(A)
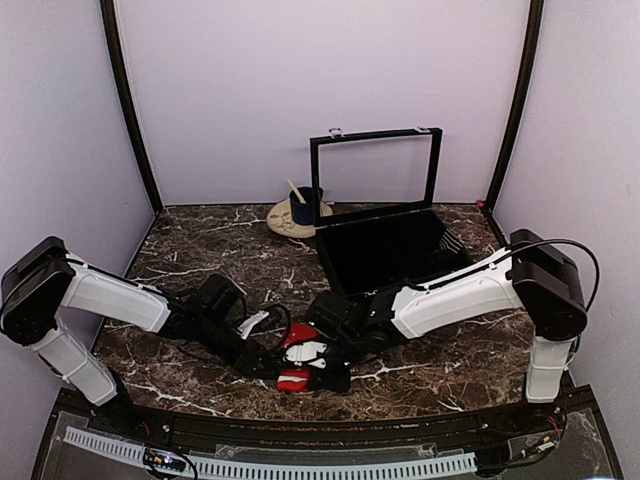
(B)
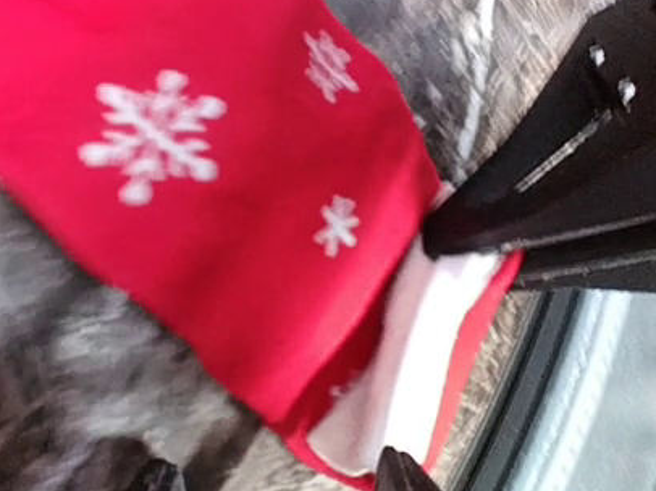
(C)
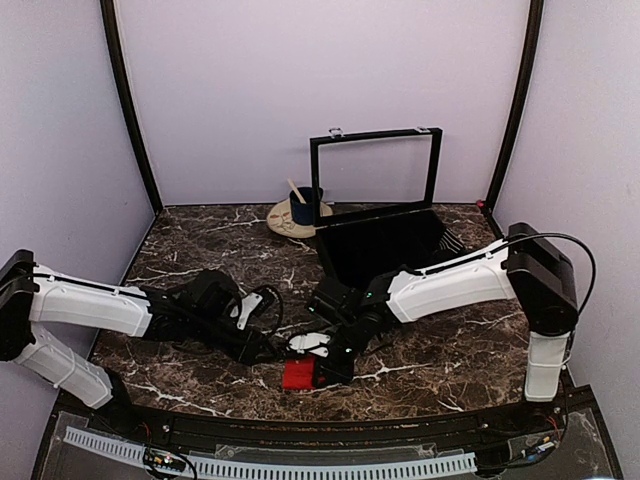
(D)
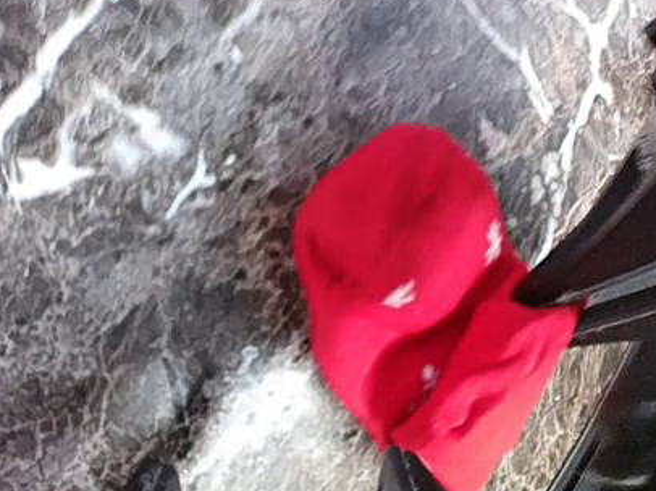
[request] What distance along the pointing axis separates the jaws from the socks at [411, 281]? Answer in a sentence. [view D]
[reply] Along the gripper's pointing direction, the socks at [411, 281] lies ahead of the fingertips by 5.3 cm.
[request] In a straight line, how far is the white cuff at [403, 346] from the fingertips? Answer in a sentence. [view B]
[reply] The gap between the jaw tips and the white cuff at [403, 346] is about 3.9 cm.
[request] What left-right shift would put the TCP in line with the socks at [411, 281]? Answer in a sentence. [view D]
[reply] Lining my fingers up with the socks at [411, 281] takes a sideways move of 3.4 cm to the right.
